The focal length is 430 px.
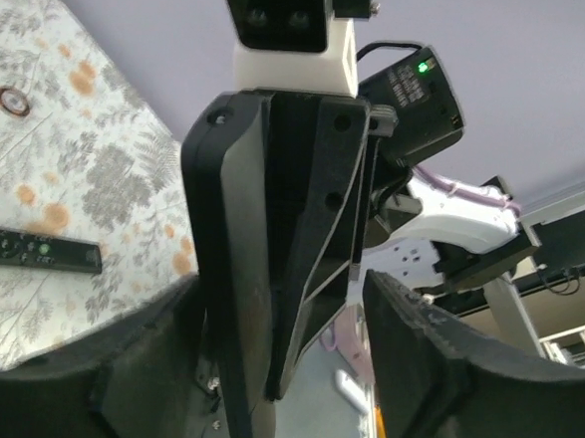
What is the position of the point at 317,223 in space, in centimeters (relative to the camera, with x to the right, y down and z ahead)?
(1.0, 0.2, 17.3)

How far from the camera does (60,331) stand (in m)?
0.44

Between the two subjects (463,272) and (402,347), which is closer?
(402,347)

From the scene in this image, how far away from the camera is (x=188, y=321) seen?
0.12m

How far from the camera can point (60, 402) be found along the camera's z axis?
2.26 inches

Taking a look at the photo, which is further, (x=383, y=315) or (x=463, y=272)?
(x=463, y=272)

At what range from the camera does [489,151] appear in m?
0.78

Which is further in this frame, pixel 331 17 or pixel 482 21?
pixel 482 21

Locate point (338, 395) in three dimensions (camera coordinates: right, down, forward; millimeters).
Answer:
(97, 375, 897)

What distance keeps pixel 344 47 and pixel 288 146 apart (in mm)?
50

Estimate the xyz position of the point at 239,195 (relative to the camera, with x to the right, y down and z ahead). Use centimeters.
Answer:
(-1.3, -0.6, 10.3)

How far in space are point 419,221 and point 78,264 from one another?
36.8cm

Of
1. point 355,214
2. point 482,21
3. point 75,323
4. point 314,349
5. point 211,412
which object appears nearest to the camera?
point 355,214

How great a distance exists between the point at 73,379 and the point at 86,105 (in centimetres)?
65.2

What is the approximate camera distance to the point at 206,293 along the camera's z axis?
11.1 centimetres

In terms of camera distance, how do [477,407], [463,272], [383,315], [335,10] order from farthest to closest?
[463,272], [335,10], [383,315], [477,407]

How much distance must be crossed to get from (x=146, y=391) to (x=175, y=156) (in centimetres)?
71.9

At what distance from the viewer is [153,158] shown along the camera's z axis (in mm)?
710

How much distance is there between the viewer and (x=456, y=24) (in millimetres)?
671

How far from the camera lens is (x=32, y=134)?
0.52 meters

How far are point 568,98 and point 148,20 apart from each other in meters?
0.71

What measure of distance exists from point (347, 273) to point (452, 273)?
13.40 inches

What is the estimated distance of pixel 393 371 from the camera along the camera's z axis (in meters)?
0.11
